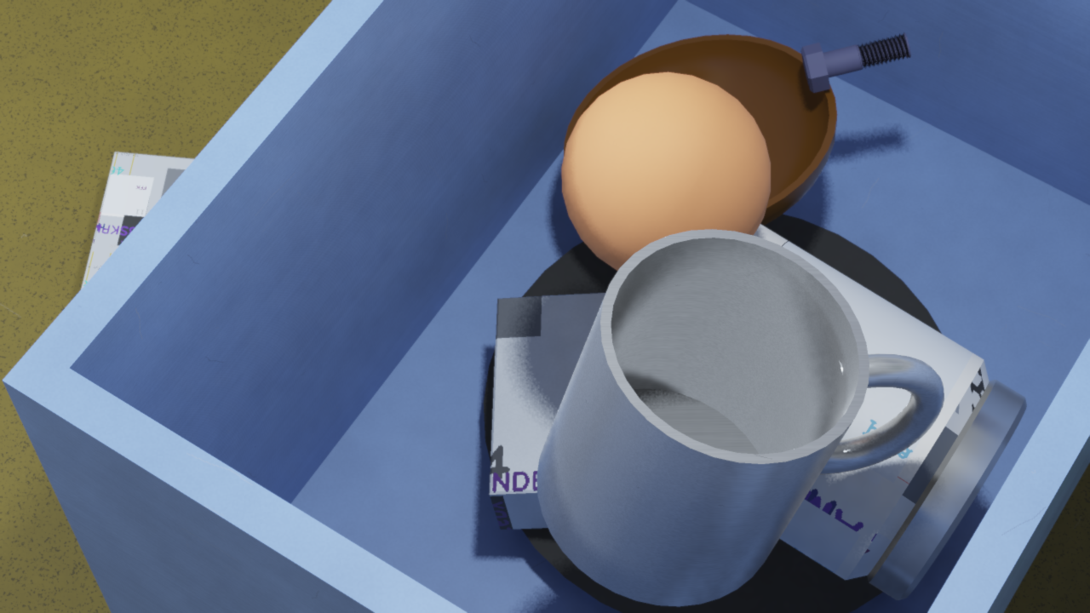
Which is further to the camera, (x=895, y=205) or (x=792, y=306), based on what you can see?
(x=895, y=205)

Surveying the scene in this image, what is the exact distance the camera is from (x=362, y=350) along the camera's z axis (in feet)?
2.607

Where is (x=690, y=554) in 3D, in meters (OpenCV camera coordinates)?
(0.042, 0.072, 0.620)

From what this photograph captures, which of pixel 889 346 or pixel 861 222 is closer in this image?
pixel 889 346

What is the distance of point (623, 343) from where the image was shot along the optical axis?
2.148ft

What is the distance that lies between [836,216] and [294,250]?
27.2 centimetres

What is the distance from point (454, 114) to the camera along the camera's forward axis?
757 millimetres

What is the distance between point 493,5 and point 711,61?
0.136m

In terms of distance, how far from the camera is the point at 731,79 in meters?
0.845

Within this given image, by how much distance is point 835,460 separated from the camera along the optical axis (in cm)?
66.0

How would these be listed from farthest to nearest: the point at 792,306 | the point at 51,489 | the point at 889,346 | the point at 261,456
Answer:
the point at 51,489
the point at 261,456
the point at 889,346
the point at 792,306

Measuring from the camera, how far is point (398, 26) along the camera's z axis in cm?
67.5

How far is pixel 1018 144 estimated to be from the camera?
872 millimetres

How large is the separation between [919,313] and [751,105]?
4.12 inches

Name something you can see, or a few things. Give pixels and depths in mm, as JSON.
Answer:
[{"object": "ball", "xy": [663, 165], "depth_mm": 648}, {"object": "bolt", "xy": [849, 59], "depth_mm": 796}]

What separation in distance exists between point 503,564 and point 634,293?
0.663ft

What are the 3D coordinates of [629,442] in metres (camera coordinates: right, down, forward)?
(0.023, 0.038, 0.591)

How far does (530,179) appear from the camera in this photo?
870 millimetres
